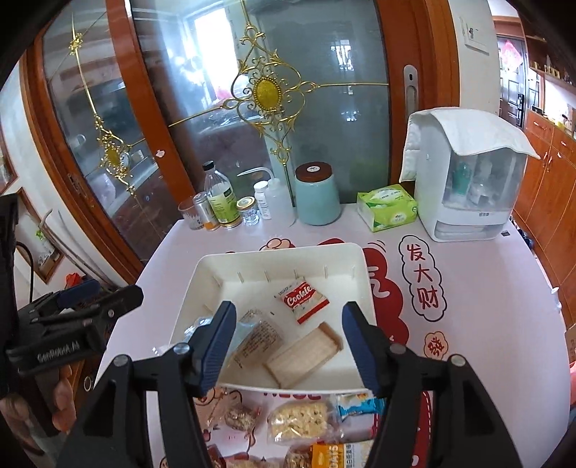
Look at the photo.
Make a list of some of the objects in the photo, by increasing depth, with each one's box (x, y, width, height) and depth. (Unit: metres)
- clear plastic snack packet: [267, 400, 71, 44], 0.234 m
- blue snack packet: [336, 393, 50, 28], 0.245 m
- clear plastic snack packet: [223, 401, 38, 34], 0.250 m
- beige wrapped wafer bar: [264, 322, 78, 67], 0.325 m
- clear plastic snack packet: [231, 309, 53, 60], 0.328 m
- white plastic bin: [171, 243, 204, 151], 0.463 m
- green tissue pack: [356, 184, 61, 48], 0.464 m
- teal canister: [295, 162, 46, 63], 0.498 m
- green labeled bottle: [202, 161, 40, 68], 0.549 m
- small glass jar: [237, 196, 23, 30], 0.575 m

